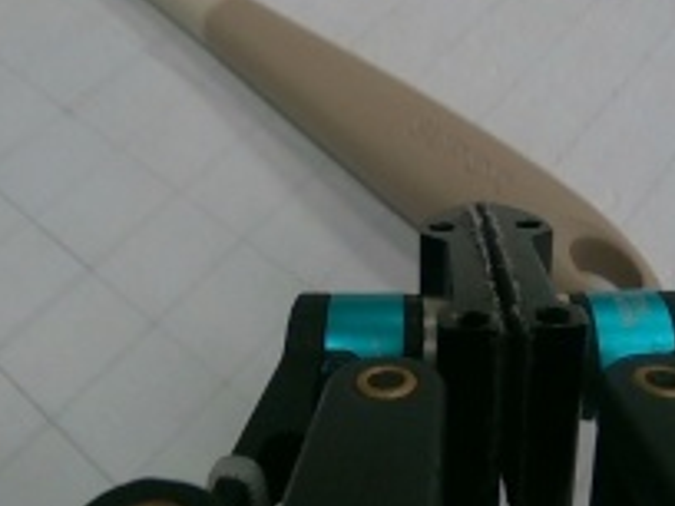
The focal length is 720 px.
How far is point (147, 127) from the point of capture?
0.549 feet

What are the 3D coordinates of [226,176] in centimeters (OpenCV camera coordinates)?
(-2.3, -1.6, 15.7)

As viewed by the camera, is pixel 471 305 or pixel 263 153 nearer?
pixel 471 305

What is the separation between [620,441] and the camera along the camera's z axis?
0.066m

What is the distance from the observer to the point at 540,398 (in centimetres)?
7.5

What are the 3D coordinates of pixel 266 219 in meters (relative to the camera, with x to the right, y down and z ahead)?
(-0.014, -0.007, 0.150)

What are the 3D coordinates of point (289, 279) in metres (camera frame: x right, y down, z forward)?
(-0.009, 0.005, 0.142)

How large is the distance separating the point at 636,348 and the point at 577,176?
0.077 metres

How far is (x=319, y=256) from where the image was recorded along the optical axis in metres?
0.144

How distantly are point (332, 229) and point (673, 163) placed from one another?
0.074 meters

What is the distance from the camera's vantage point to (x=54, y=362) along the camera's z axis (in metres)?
0.138

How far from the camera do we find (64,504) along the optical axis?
0.124 metres

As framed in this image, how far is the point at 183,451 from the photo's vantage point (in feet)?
0.415

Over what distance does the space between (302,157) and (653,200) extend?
7.5cm

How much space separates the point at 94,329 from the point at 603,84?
4.78 inches

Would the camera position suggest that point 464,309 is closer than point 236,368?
Yes

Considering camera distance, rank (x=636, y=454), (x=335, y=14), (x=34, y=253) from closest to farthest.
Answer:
(x=636, y=454) < (x=34, y=253) < (x=335, y=14)

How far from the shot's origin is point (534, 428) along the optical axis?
0.249ft

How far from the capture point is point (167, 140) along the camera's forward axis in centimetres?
16.4

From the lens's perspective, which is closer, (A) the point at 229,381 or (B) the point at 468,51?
(A) the point at 229,381

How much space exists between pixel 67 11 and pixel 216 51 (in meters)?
0.046

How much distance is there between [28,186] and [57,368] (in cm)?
4.6

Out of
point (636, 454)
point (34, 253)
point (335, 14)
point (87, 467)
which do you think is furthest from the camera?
point (335, 14)
